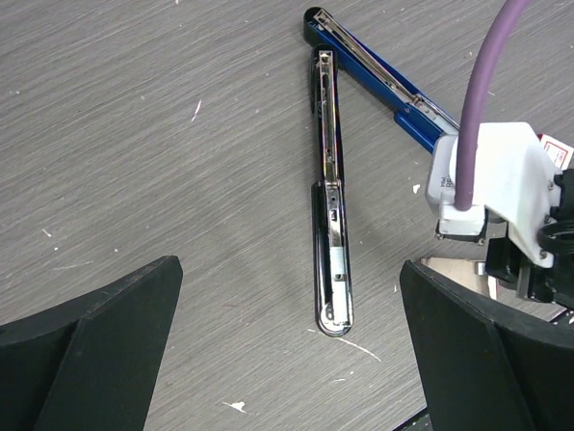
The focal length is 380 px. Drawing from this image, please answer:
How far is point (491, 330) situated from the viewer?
0.081m

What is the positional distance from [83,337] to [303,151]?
0.329 m

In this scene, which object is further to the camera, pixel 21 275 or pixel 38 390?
pixel 21 275

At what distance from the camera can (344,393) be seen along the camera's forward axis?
36.1 centimetres

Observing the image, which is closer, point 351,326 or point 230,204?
point 351,326

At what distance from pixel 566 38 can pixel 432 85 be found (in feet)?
0.587

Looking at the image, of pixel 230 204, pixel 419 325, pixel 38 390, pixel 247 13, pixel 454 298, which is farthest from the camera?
pixel 247 13

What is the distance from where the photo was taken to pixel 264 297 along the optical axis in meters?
0.369

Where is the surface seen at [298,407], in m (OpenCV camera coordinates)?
(0.011, 0.184, 0.357)

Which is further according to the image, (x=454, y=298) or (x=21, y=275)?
(x=21, y=275)

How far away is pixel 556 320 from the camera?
15.18 inches

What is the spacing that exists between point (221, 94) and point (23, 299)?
274mm

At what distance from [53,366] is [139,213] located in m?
0.317

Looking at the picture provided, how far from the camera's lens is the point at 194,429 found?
34.7cm

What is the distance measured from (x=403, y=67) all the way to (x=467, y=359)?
387mm

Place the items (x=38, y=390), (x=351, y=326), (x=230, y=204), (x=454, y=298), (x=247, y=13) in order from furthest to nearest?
(x=247, y=13), (x=230, y=204), (x=351, y=326), (x=454, y=298), (x=38, y=390)

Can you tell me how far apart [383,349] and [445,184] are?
0.237 m

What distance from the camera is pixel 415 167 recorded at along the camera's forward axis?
39.8 cm

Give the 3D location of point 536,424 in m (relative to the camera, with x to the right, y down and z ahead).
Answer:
(0.046, 0.038, 0.067)

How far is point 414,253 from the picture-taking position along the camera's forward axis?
38.6cm

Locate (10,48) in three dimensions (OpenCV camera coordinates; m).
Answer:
(-0.279, -0.168, 0.385)

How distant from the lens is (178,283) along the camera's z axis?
0.150 meters

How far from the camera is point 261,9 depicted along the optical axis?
41.0 cm
